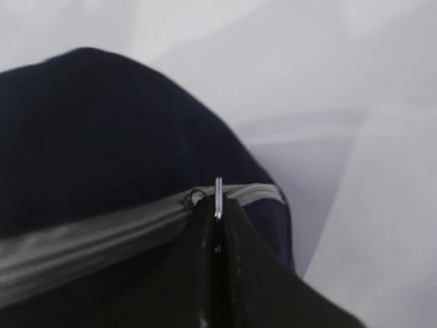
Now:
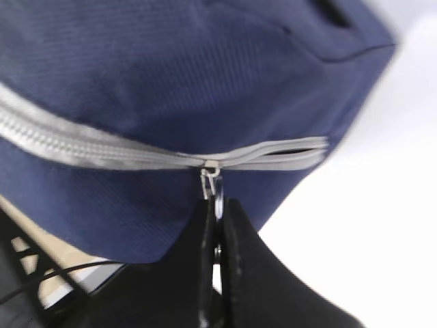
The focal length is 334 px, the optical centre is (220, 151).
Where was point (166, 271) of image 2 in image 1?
on the gripper
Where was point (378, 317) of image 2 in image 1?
out of view
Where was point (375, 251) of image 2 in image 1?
out of view
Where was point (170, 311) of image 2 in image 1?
on the gripper
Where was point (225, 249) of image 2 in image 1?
on the gripper
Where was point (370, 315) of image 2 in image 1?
out of view
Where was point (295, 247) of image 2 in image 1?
out of view
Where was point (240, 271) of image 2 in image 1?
on the gripper
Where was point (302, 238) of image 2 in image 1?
out of view
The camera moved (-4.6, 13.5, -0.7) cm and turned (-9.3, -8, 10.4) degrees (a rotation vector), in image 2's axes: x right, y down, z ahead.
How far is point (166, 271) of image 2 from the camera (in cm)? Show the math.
In image 1: it moves with the camera, so can't triangulate
Estimated depth ≈ 7.5 cm
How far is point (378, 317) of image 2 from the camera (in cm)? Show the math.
In image 1: out of view, so can't triangulate
Estimated depth ≈ 28.8 cm
